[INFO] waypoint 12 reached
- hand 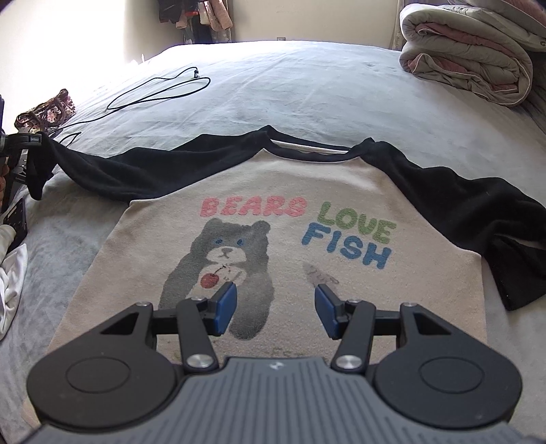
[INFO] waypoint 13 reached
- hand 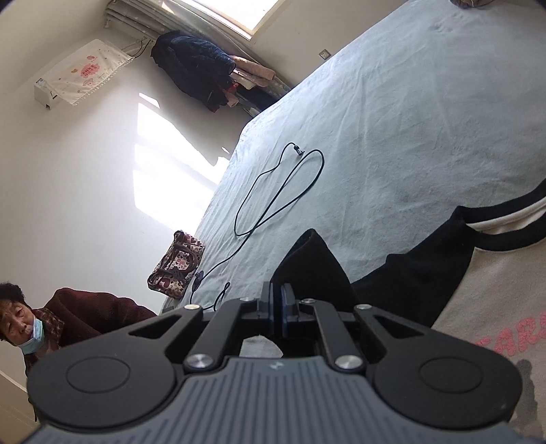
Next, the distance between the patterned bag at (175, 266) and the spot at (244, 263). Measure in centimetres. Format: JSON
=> {"estimate_cm": 47.2}
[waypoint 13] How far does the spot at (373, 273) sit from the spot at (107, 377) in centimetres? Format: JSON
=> {"estimate_cm": 29.0}
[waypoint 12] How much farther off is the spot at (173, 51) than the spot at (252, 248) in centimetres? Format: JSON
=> {"estimate_cm": 98.8}
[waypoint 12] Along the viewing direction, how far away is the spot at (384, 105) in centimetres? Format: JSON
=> {"estimate_cm": 42.5}
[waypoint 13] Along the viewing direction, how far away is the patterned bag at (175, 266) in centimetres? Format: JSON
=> {"estimate_cm": 96.6}
